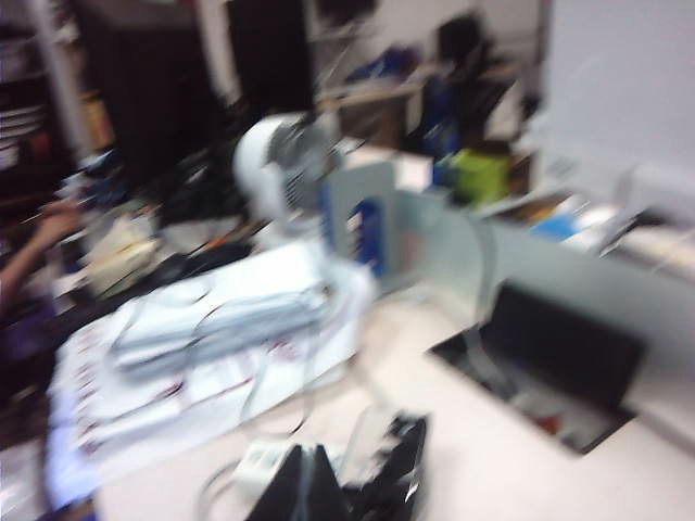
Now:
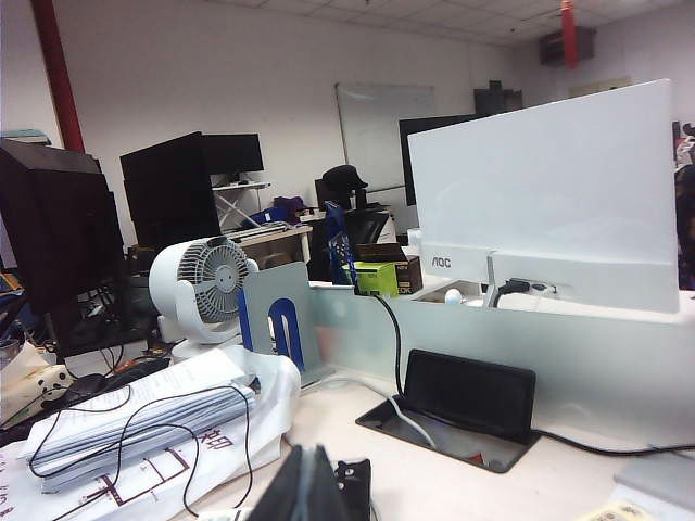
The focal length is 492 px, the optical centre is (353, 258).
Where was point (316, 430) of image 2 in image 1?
[384, 353]
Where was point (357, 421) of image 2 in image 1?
[430, 350]
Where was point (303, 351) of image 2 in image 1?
[385, 256]
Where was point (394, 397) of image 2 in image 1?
[474, 329]
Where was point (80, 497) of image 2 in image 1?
[151, 393]
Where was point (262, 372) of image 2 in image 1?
[337, 280]
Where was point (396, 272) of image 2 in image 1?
[503, 174]
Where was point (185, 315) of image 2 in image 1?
[270, 202]
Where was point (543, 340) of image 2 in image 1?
[670, 309]
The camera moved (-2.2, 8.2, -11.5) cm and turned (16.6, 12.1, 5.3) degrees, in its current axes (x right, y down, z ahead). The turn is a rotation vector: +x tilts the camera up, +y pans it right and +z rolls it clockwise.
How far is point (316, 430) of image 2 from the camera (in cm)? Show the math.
In image 1: (384, 353)
Lens distortion: small
Corrected for the turn = (384, 353) rotated by (-16.6, -12.1, -5.3) degrees = (294, 517)
Parallax in y = 517 - 430 = 87 px
Pixels from centre = 517 - 258 = 259 px
Depth = (focal length * move down - pixels from centre * move ahead) / parallax = (492 * 8.2 - 259 * (-11.5)) / 87 = (4034.4 - (-2978.5)) / 87 = 7012.9 / 87 = 80.6 cm
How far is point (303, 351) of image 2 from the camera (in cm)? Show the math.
In image 1: (385, 256)
Lens distortion: small
Corrected for the turn = (385, 256) rotated by (-16.6, -12.1, -5.3) degrees = (286, 405)
Parallax in y = 405 - 351 = 54 px
Pixels from centre = 405 - 258 = 147 px
Depth = (focal length * move down - pixels from centre * move ahead) / parallax = (492 * 8.2 - 147 * (-11.5)) / 54 = (4034.4 - (-1690.5)) / 54 = 5724.9 / 54 = 106.0 cm
